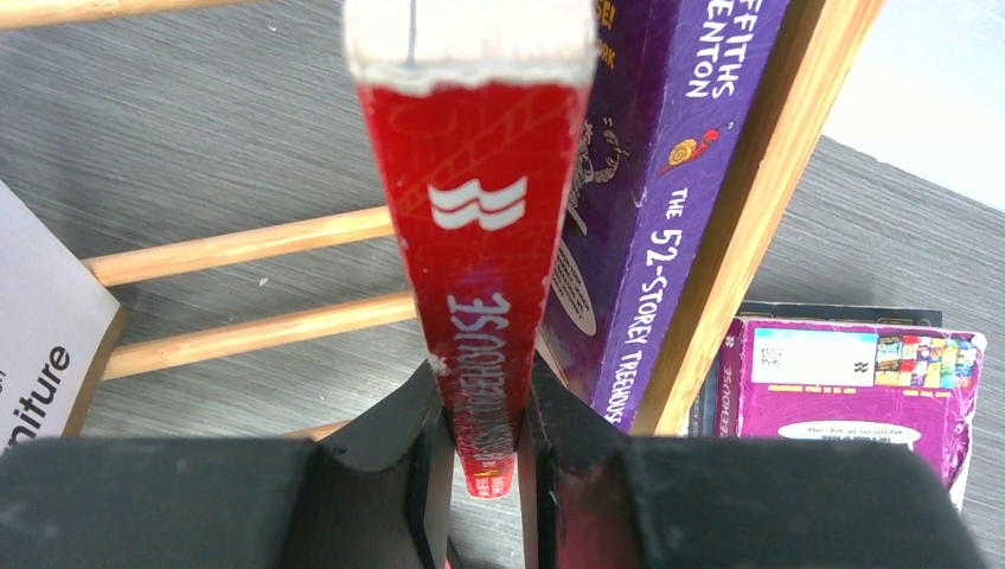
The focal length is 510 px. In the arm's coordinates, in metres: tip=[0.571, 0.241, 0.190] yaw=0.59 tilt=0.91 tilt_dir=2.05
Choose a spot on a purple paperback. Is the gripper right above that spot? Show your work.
Purple paperback: pixel (821, 379)
Spot straight below the gripper: (485, 353)
Offset right in the picture: about 0.191 m
Offset up in the picture: about -0.027 m
Picture right, in the arm's axes = (cos(yaw), sin(yaw)) = (cos(0.59), sin(0.59)) = (0.831, 0.556)
Picture up, in the arm's axes = (-sin(yaw), cos(yaw)) = (-0.556, 0.831)
Move = offset right * picture right + offset up * picture up = 0.191 * (0.831, 0.556) + (-0.027) * (-0.556, 0.831) = (0.174, 0.084) m
New position = tip + move = (0.571, 0.241) + (0.174, 0.084) = (0.745, 0.325) m
Length of the move = sqrt(0.174^2 + 0.084^2) = 0.193 m
Lined up (within 0.02 m)? 0.193 >= 0.02, so no
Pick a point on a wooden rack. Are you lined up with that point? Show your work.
Wooden rack: pixel (825, 26)
Spot straight below the gripper: (485, 353)
Offset right in the picture: about 0.047 m
Offset up in the picture: about 0.060 m
Picture right, in the arm's axes = (cos(yaw), sin(yaw)) = (cos(0.59), sin(0.59)) = (0.831, 0.556)
Picture up, in the arm's axes = (-sin(yaw), cos(yaw)) = (-0.556, 0.831)
Move = offset right * picture right + offset up * picture up = 0.047 * (0.831, 0.556) + 0.060 * (-0.556, 0.831) = (0.006, 0.076) m
New position = tip + move = (0.571, 0.241) + (0.006, 0.076) = (0.577, 0.317) m
Length of the move = sqrt(0.006^2 + 0.076^2) = 0.076 m
Lined up (within 0.02 m)? 0.076 >= 0.02, so no
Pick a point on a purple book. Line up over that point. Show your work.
Purple book: pixel (685, 50)
Spot straight below the gripper: (485, 353)
Offset right in the picture: about 0.024 m
Offset up in the picture: about 0.055 m
Picture right, in the arm's axes = (cos(yaw), sin(yaw)) = (cos(0.59), sin(0.59)) = (0.831, 0.556)
Picture up, in the arm's axes = (-sin(yaw), cos(yaw)) = (-0.556, 0.831)
Move = offset right * picture right + offset up * picture up = 0.024 * (0.831, 0.556) + 0.055 * (-0.556, 0.831) = (-0.011, 0.059) m
New position = tip + move = (0.571, 0.241) + (-0.011, 0.059) = (0.560, 0.300) m
Length of the move = sqrt((-0.011)^2 + 0.059^2) = 0.060 m
Lined up before the move (within 0.02 m)? 0.060 >= 0.02, so no
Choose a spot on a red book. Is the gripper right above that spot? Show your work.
Red book: pixel (472, 70)
Spot straight below the gripper: (485, 353)
Offset right in the picture: about -0.014 m
Offset up in the picture: about 0.033 m
Picture right, in the arm's axes = (cos(yaw), sin(yaw)) = (cos(0.59), sin(0.59)) = (0.831, 0.556)
Picture up, in the arm's axes = (-sin(yaw), cos(yaw)) = (-0.556, 0.831)
Move = offset right * picture right + offset up * picture up = -0.014 * (0.831, 0.556) + 0.033 * (-0.556, 0.831) = (-0.030, 0.020) m
New position = tip + move = (0.571, 0.241) + (-0.030, 0.020) = (0.541, 0.261) m
Length of the move = sqrt((-0.030)^2 + 0.020^2) = 0.036 m
Lined up (within 0.02 m)? 0.036 >= 0.02, so no
